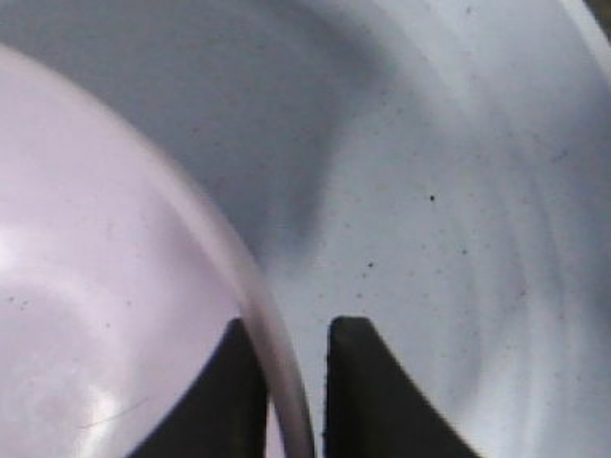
- Would a person carrying the bowl at (16, 283) over to the plate at (310, 3) have to move it toward the right or the left side of the photo?
- right
- in the photo, does the bowl at (16, 283) have to go down or up to get to the plate at (310, 3)?
- up
